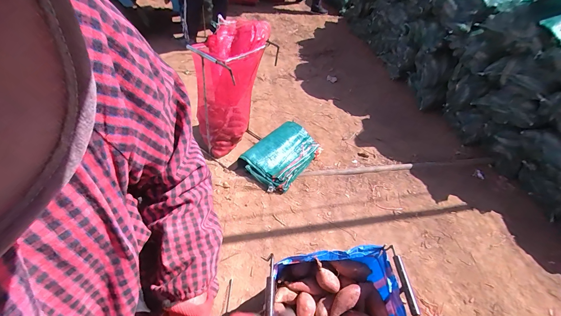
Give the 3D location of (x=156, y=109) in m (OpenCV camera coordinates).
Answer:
(-0.117, -0.046, 0.244)

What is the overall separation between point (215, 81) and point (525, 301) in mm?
2133

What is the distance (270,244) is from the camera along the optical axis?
142.5cm

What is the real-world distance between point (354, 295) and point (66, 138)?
28.74 inches

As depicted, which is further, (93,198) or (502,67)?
(502,67)

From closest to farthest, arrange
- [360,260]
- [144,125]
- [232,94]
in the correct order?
[144,125]
[360,260]
[232,94]

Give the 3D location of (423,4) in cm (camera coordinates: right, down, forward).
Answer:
(127.0, -136.2, 229.1)

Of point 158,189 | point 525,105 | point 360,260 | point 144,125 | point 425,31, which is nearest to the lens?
point 144,125

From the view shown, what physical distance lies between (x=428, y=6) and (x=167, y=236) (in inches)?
109.63

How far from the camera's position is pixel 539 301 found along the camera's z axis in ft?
4.774

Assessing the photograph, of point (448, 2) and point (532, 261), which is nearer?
point (532, 261)

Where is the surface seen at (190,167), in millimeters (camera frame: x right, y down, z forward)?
(-125, 13, 358)

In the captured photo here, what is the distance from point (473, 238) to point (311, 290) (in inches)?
57.84

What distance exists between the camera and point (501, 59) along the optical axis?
6.545 feet

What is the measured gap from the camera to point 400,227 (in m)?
1.617

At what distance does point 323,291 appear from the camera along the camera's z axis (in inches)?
28.96

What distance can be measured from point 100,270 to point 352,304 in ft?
2.062

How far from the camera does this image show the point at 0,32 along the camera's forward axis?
3.52 inches

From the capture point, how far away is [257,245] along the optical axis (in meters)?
1.412

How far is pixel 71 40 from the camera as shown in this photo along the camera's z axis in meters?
0.102

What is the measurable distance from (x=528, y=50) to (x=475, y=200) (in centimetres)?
107.8

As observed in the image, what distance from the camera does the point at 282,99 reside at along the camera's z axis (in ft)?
7.684

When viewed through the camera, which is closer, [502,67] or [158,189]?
[158,189]
